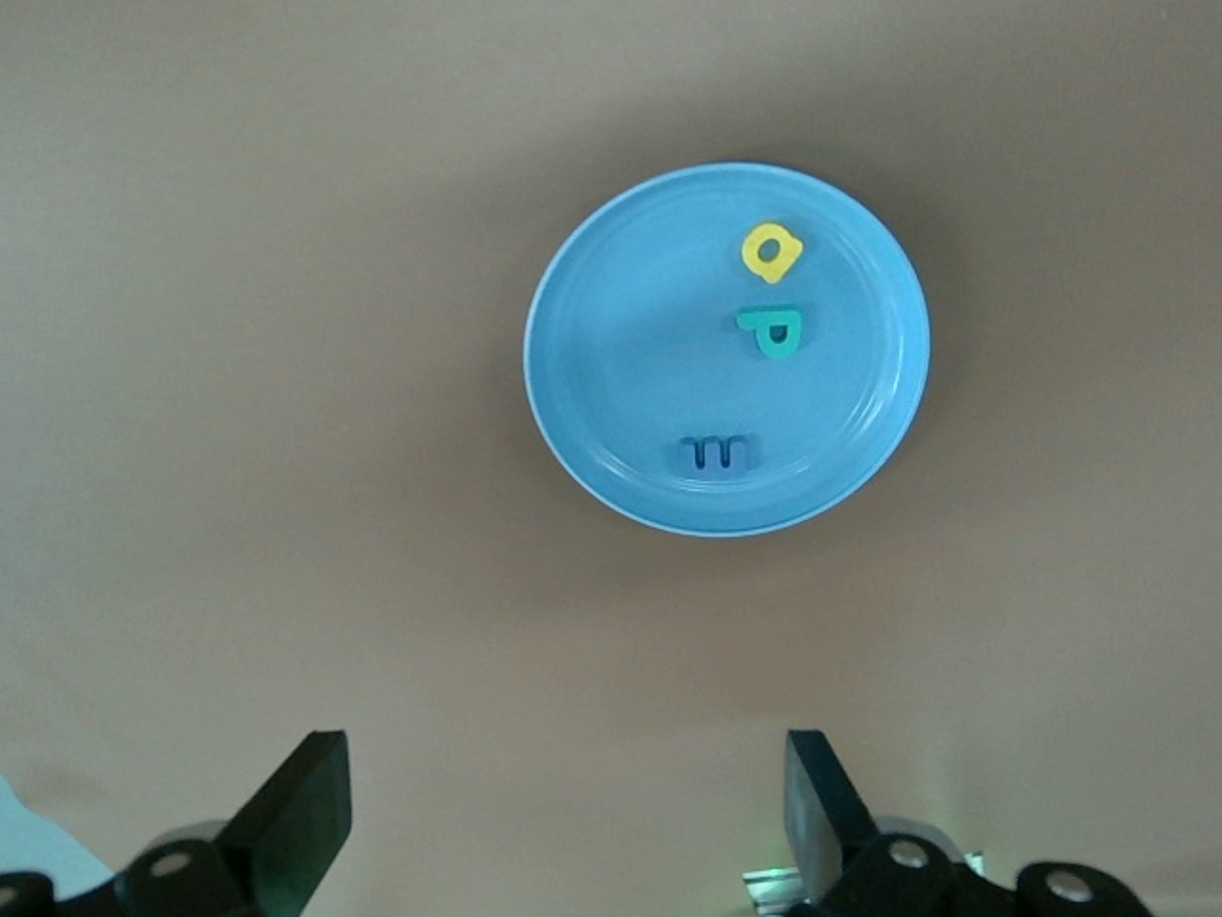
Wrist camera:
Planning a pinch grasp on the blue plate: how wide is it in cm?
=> Approximately 19.4 centimetres
